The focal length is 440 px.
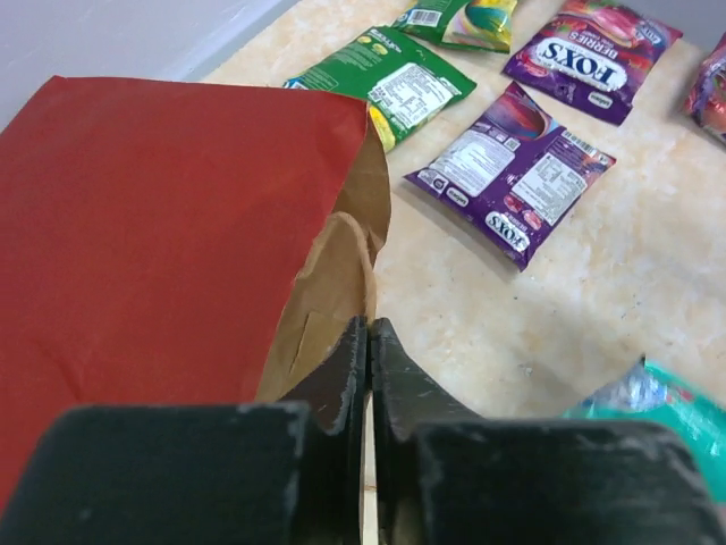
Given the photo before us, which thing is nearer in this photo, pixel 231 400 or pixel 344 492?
pixel 344 492

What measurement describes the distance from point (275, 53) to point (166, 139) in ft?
0.95

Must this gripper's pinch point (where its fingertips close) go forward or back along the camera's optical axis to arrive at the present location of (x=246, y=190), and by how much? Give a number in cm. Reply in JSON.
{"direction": "forward", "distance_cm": 7.3}

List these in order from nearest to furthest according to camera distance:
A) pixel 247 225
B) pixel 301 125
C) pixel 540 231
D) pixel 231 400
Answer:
1. pixel 231 400
2. pixel 247 225
3. pixel 301 125
4. pixel 540 231

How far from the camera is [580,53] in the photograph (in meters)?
0.46

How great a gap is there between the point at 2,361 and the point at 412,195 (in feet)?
1.07

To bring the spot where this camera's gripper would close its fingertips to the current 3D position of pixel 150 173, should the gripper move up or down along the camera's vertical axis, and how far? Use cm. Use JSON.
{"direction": "up", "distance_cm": 7.4}

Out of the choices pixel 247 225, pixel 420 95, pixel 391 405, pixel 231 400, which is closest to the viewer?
pixel 391 405

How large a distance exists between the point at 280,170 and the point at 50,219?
0.437 feet

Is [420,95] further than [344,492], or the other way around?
[420,95]

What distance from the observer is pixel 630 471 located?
0.03 meters

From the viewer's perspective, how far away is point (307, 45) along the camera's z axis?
0.50 m

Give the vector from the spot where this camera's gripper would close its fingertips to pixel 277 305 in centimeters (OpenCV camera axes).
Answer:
(-4.0, -0.5, 4.1)

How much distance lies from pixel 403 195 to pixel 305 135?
0.645 ft

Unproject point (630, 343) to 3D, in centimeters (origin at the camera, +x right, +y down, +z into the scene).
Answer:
(22.2, 6.0, 37.2)

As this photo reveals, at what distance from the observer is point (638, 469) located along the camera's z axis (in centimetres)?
3.1

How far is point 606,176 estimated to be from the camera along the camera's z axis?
437 millimetres

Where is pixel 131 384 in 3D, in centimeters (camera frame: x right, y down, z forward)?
(-10.2, 4.7, 18.8)

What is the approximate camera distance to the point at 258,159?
0.23 m

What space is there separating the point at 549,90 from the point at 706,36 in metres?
0.21

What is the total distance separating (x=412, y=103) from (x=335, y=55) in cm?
9.6

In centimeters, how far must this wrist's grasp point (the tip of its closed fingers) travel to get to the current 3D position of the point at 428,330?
23.1

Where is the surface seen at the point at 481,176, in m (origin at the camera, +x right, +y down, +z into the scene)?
(0.103, -0.088, 0.405)

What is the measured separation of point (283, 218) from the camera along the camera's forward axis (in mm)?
211

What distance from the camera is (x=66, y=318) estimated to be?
8.18 inches

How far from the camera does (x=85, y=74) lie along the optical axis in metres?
0.40

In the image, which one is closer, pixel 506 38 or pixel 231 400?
pixel 231 400
